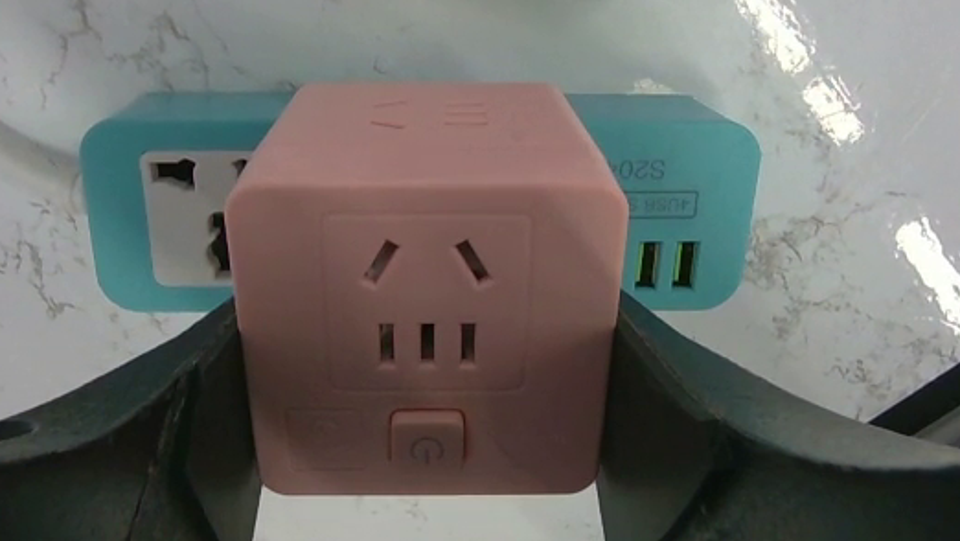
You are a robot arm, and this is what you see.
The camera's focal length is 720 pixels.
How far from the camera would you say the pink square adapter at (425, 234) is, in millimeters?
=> Approx. 105 mm.
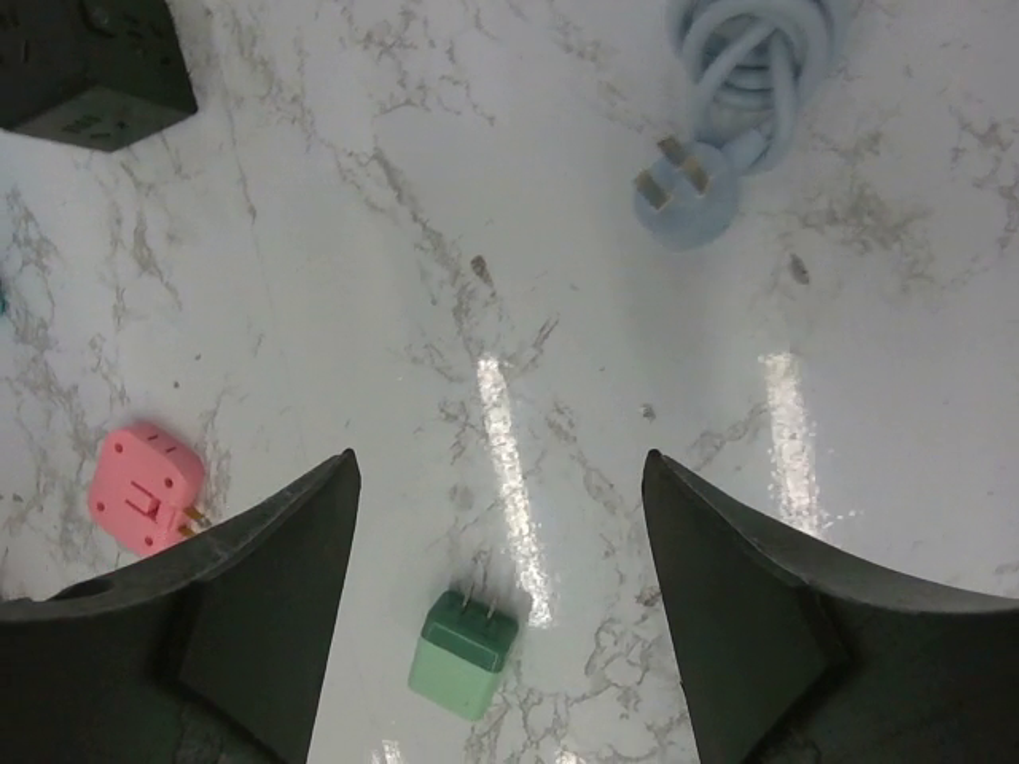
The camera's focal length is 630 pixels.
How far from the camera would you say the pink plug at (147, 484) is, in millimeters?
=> Approx. 331 mm.
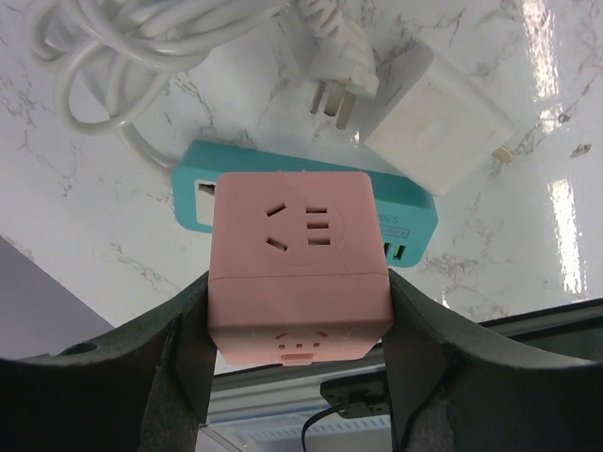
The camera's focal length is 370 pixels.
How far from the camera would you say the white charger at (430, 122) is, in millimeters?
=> Approx. 177 mm.
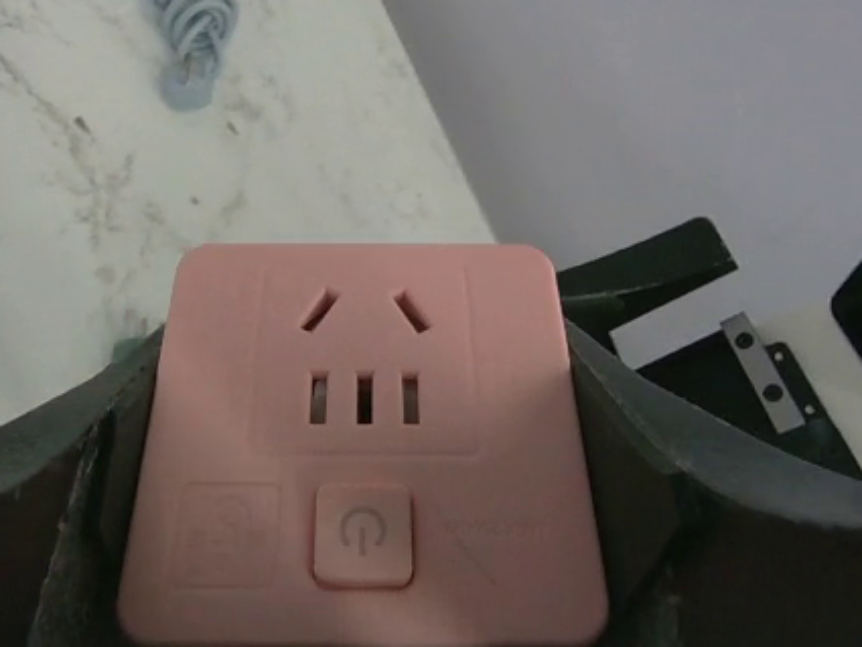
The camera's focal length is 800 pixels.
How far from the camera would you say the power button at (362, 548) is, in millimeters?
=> Approx. 95 mm.
